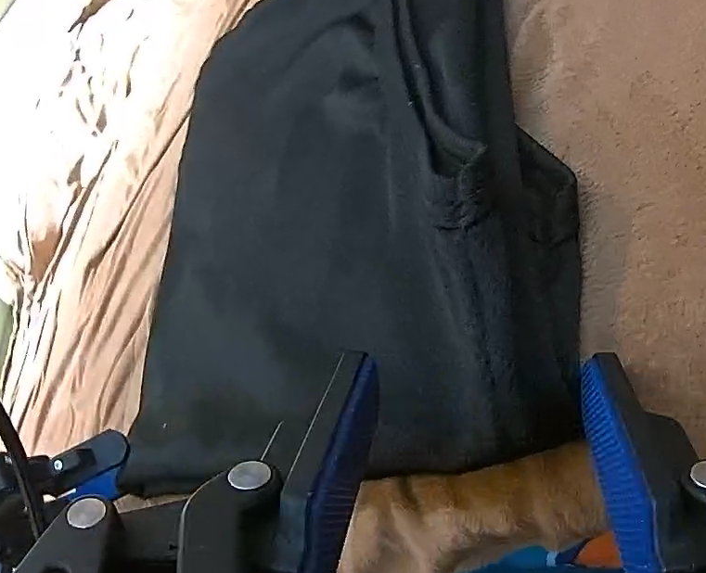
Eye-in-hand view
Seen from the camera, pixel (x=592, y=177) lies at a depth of 124 millimeters.
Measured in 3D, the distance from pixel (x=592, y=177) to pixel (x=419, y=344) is 56 millimeters.
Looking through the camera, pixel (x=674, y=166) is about 107 millimeters away.
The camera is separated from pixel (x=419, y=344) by 136 millimeters.
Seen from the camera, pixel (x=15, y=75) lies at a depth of 1147 millimeters.
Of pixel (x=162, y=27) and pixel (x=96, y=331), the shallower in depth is pixel (x=96, y=331).
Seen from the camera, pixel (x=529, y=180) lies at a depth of 131 millimeters.
